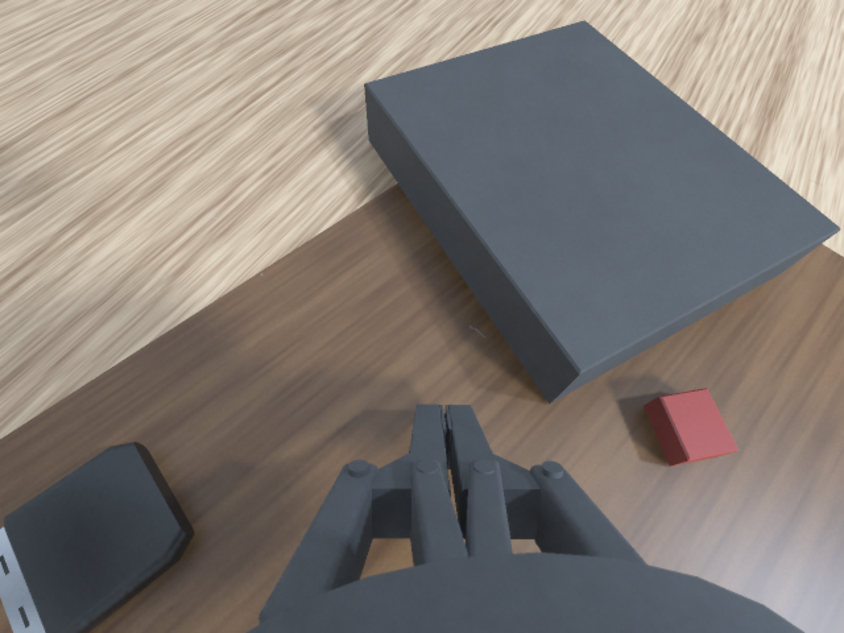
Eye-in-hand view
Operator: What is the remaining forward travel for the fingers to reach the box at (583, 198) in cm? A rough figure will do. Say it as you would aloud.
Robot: Four centimetres
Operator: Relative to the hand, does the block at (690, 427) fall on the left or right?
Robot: Right
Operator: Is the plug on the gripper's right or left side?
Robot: Left
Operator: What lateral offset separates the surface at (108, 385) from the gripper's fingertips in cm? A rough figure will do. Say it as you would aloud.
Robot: Left by eleven centimetres
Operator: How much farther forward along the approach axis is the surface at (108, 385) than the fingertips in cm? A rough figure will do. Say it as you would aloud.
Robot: Two centimetres
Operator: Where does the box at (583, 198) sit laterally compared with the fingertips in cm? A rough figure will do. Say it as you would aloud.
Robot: Right by five centimetres
